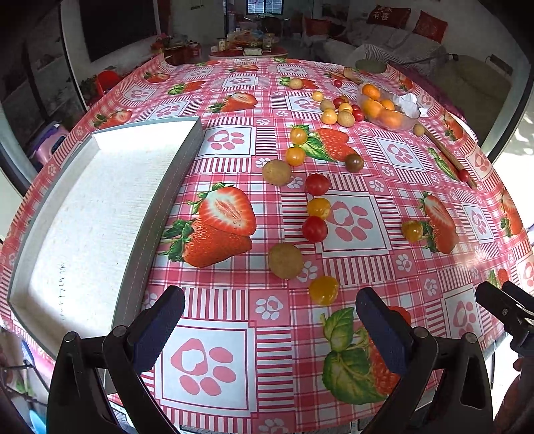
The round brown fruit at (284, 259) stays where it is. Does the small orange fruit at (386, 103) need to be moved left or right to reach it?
Left
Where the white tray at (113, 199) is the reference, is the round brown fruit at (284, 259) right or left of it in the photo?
Right
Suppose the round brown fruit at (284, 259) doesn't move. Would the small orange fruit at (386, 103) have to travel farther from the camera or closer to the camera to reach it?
Closer
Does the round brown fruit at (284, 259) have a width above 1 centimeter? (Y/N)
Y
